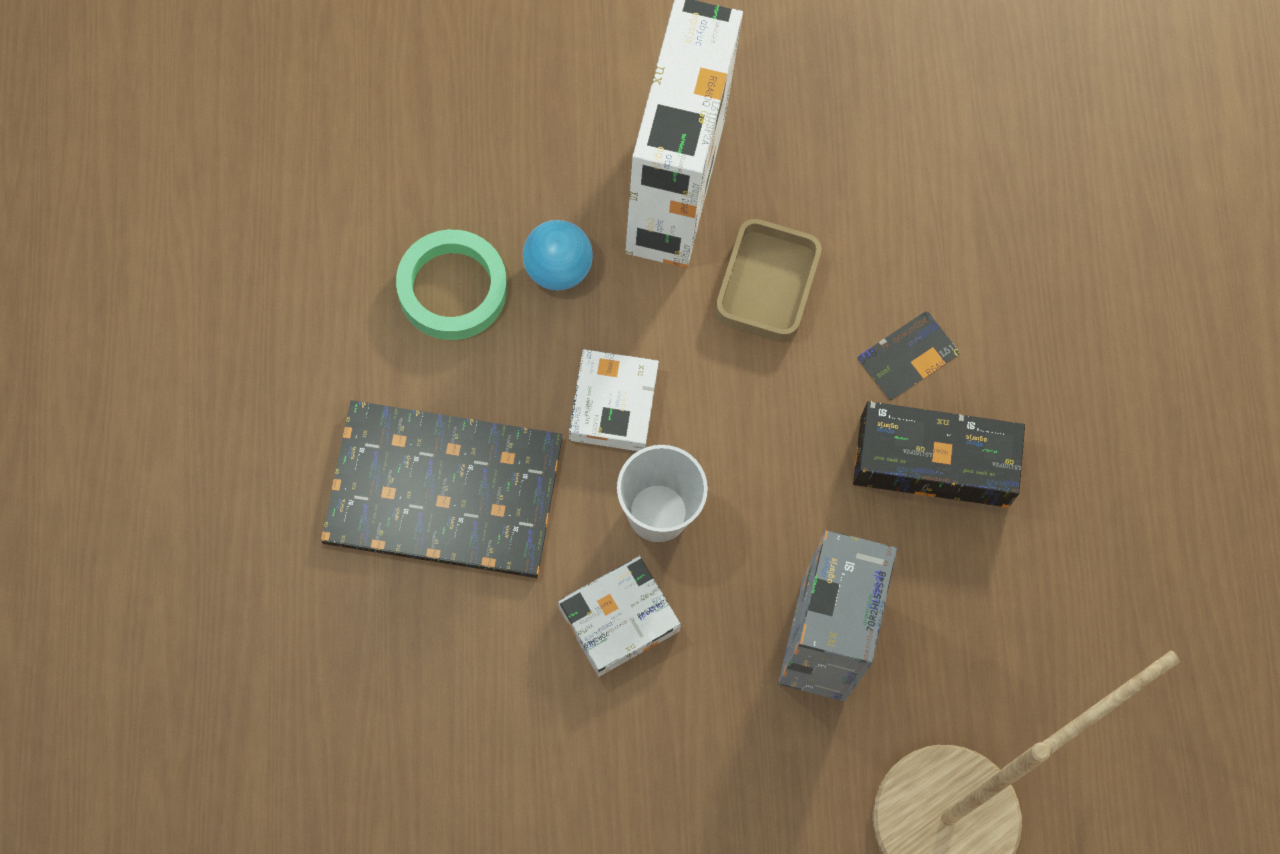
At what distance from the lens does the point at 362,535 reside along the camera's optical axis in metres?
1.877

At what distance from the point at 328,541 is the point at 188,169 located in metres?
0.409

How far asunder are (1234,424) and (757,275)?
479mm

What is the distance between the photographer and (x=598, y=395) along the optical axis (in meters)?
1.913

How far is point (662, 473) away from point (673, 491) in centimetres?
3.0

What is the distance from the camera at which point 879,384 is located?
1955 mm

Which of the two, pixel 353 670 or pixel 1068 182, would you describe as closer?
pixel 353 670

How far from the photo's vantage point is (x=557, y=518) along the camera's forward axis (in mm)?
1902

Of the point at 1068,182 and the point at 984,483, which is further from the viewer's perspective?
the point at 1068,182

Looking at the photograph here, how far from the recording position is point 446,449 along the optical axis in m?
1.906

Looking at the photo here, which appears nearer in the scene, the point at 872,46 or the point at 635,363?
the point at 635,363

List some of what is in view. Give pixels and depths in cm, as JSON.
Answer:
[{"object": "box", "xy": [619, 616], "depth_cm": 184.7}]

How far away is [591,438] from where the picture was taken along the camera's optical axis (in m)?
1.910

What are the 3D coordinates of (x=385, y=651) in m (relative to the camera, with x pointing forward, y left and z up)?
(1.857, 0.232, -0.204)

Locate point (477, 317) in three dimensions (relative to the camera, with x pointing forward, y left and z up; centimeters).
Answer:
(193.6, 15.4, 10.4)

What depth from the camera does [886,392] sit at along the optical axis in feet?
6.406

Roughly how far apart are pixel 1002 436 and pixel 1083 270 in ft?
0.715

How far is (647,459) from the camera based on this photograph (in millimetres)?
1857
